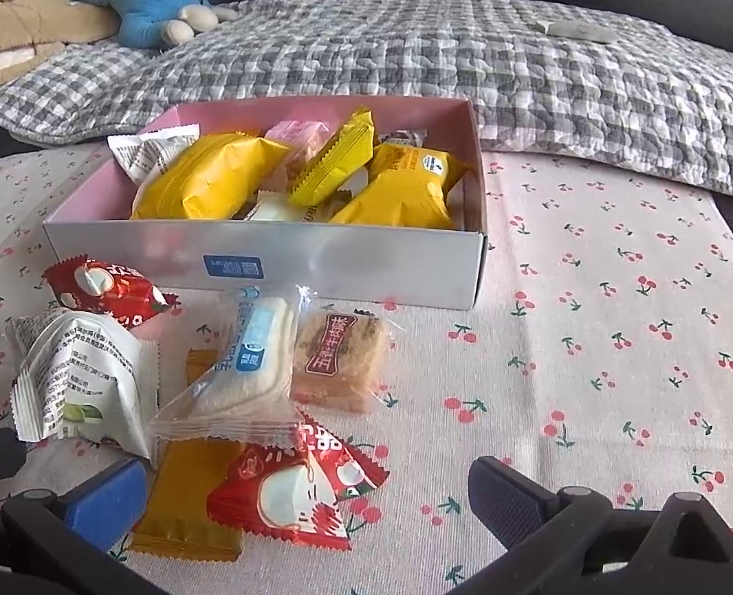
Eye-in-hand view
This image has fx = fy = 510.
Operator: From where the camera stands, is the white printed pack near (85, 382) or the cherry-print cloth near (621, 358) closer?
Robot: The white printed pack is closer to the camera.
Operator: How do the white cake near (247, 368) and the brown biscuit pack near (343, 361) compare, which is closer to the camera?
Robot: The white cake is closer to the camera.
Operator: Measure the orange bar near (192, 502) to the brown biscuit pack near (343, 361), straight line.
Robot: Roughly 82 mm in a straight line.
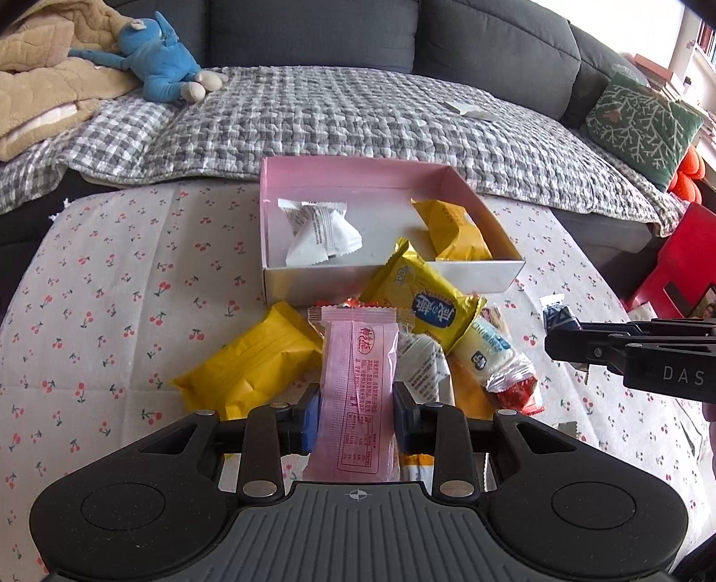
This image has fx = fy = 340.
Operator: From where the camera stands, is the pink snack packet near (358, 380) or the white packet near (320, 233) closer?
Robot: The pink snack packet is closer to the camera.
Operator: How do the yellow packet near (455, 230) and pixel (236, 403) compare, which is closer to the camera?
Robot: Pixel (236, 403) is closer to the camera.
Operator: Measure the cherry-print tablecloth near (111, 314) to the blue plush toy near (160, 56), straight line.
Robot: Roughly 590 mm in a straight line.
